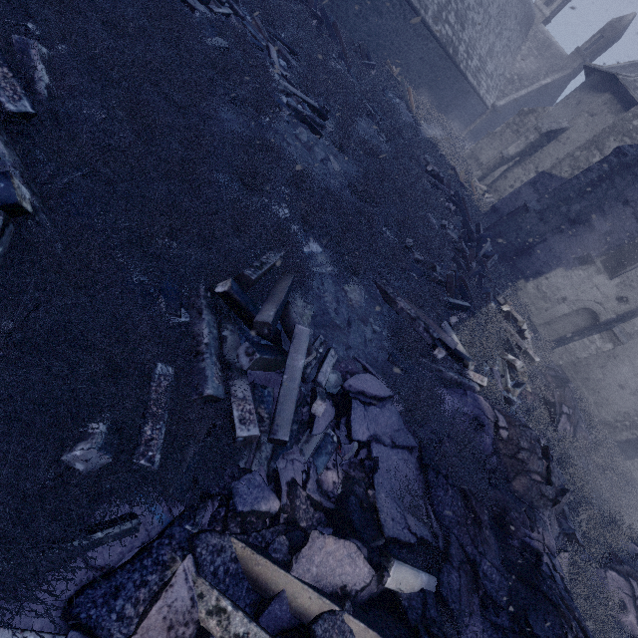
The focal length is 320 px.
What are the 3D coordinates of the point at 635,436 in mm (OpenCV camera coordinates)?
(11712, 4335, 11805)

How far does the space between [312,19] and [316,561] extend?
575 inches

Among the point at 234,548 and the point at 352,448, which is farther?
the point at 352,448

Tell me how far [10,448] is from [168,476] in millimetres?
922

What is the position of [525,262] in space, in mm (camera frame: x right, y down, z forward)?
(8496, -2313, 13102)

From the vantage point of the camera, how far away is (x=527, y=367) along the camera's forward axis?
856 cm

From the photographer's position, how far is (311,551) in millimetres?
2588

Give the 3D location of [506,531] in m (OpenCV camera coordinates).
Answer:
(2.65, 3.00, 4.50)

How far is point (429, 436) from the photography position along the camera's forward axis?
4504mm

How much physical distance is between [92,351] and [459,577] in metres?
4.10

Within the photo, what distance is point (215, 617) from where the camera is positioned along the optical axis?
83.0 inches

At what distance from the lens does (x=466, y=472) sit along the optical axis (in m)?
4.63

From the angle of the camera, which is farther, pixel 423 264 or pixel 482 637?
pixel 423 264

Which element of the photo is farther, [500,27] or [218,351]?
[500,27]

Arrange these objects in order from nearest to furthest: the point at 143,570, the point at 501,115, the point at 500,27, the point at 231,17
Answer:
the point at 143,570 < the point at 231,17 < the point at 500,27 < the point at 501,115

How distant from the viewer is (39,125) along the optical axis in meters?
3.05

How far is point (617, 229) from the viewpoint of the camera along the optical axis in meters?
11.2

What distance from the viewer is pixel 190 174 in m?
3.93

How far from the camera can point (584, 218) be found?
38.5 ft

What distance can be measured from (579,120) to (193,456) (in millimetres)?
22661

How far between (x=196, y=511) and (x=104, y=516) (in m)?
0.70

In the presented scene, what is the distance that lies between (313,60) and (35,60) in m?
8.22

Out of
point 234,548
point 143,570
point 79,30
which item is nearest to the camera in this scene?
point 143,570
